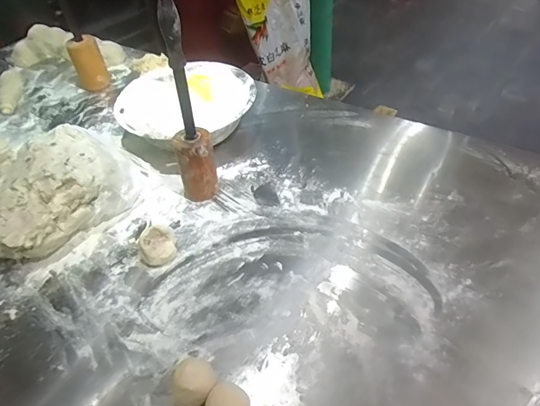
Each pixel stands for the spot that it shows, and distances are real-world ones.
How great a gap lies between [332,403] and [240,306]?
0.17 metres

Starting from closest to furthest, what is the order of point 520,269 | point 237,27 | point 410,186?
1. point 520,269
2. point 410,186
3. point 237,27

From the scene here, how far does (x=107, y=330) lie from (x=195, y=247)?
0.584 feet

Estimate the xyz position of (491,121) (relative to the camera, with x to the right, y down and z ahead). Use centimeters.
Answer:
(116.6, -42.6, 217.5)

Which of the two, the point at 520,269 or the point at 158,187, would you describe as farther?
the point at 158,187

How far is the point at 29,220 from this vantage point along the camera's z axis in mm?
650

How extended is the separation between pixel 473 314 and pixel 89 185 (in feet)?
2.00

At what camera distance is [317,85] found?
224.6 cm

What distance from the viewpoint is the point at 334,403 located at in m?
0.50

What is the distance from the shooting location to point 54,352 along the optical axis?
0.56 meters

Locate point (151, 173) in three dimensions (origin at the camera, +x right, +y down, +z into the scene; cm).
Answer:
(-22.6, -5.6, 78.4)

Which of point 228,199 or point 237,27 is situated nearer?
point 228,199

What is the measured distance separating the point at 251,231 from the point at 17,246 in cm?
36.0

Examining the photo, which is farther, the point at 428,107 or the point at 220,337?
the point at 428,107

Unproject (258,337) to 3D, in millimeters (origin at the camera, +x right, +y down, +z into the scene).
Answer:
(-16, 178, 553)

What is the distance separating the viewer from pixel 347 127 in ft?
2.84

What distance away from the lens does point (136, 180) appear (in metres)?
0.76

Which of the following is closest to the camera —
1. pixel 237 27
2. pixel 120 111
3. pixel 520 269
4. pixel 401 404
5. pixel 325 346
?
pixel 401 404

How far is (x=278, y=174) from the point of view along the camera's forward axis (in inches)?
30.61

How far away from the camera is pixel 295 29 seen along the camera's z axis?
2.06 meters

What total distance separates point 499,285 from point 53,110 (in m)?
1.04

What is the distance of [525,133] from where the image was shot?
2.10 metres

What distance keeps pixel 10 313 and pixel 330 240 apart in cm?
48.9
